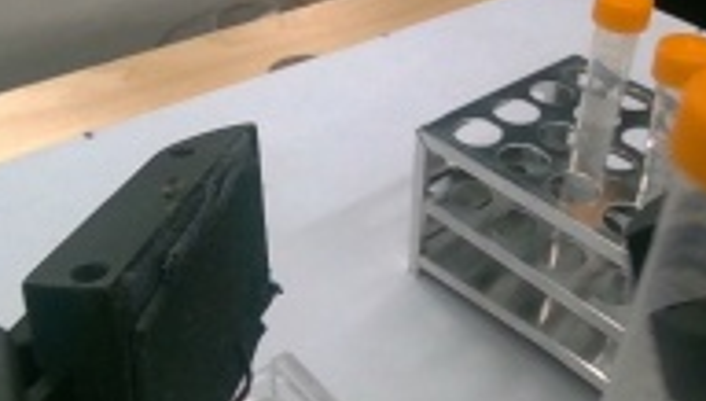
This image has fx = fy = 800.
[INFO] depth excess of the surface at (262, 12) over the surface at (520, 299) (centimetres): 182.0
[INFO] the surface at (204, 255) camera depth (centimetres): 9.3
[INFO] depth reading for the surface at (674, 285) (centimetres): 11.8
